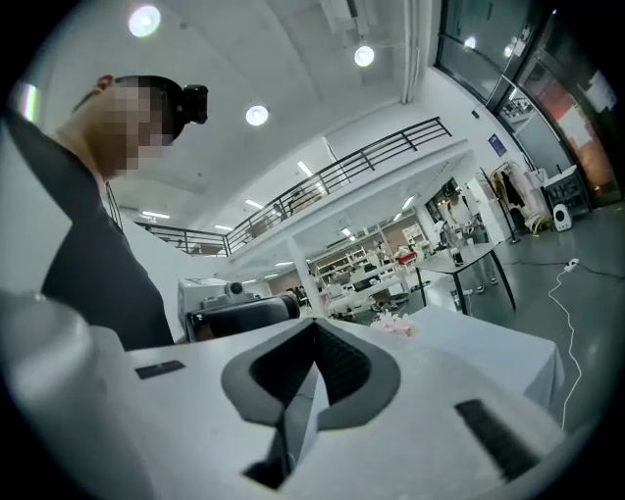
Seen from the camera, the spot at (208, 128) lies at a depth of 277.3 cm.
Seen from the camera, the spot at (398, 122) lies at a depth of 303.1 cm.
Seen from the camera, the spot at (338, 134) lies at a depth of 375.1 cm.
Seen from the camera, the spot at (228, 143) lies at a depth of 336.4 cm.
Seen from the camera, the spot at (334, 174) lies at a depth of 375.7 cm.
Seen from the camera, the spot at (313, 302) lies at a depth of 352.0 cm.
